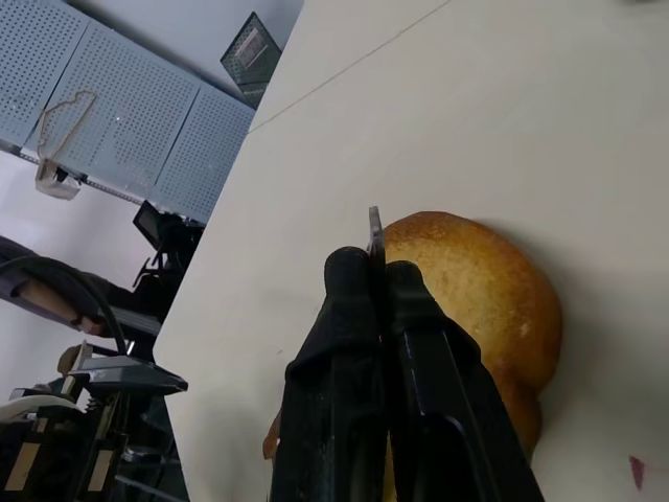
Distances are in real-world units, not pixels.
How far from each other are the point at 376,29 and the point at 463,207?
264 millimetres

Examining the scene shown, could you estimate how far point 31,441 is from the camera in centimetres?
19.3

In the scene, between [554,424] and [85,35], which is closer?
[554,424]

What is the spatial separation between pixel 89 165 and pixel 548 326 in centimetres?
152.5

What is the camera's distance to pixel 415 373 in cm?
6.2

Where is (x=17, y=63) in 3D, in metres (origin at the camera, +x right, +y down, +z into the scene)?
(-0.921, -0.556, 1.197)

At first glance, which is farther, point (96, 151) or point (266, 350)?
point (96, 151)

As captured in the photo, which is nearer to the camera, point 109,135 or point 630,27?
point 630,27

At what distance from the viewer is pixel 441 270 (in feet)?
0.502

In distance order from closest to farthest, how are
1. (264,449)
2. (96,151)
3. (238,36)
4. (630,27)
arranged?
(630,27) < (264,449) < (238,36) < (96,151)

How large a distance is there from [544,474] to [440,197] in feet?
0.408

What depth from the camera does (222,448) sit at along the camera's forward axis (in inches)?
11.55

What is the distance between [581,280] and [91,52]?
1554 millimetres

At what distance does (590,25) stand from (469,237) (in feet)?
0.340

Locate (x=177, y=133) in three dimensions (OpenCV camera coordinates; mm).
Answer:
(-540, -419, 1447)

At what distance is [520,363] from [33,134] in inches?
60.59

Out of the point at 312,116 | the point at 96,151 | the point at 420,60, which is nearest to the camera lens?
the point at 420,60

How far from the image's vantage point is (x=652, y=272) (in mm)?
111

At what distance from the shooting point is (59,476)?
0.677ft

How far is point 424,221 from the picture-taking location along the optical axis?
0.570ft

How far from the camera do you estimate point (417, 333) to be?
0.069 m

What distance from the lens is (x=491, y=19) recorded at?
226 mm

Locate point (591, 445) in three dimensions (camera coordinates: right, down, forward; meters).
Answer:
(0.069, 0.051, 0.107)
